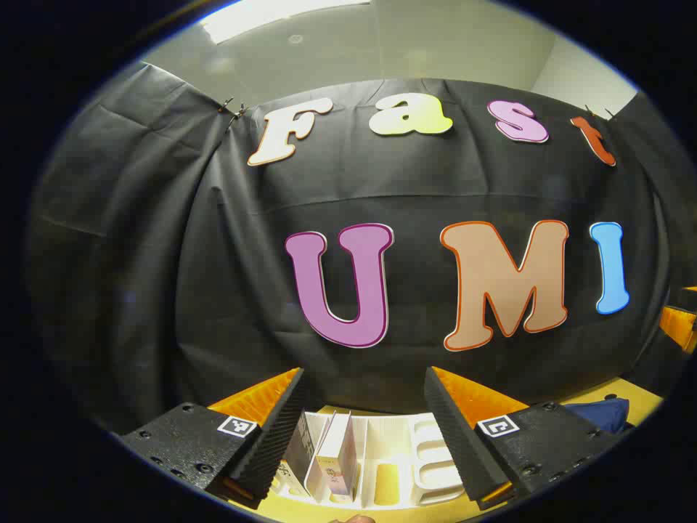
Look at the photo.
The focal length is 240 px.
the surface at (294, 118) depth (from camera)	68.8 centimetres.
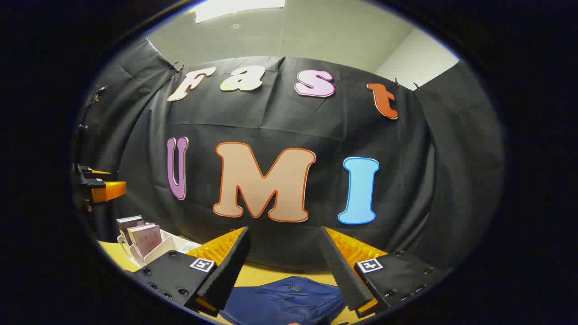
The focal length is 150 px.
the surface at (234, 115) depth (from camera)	50.1 centimetres.
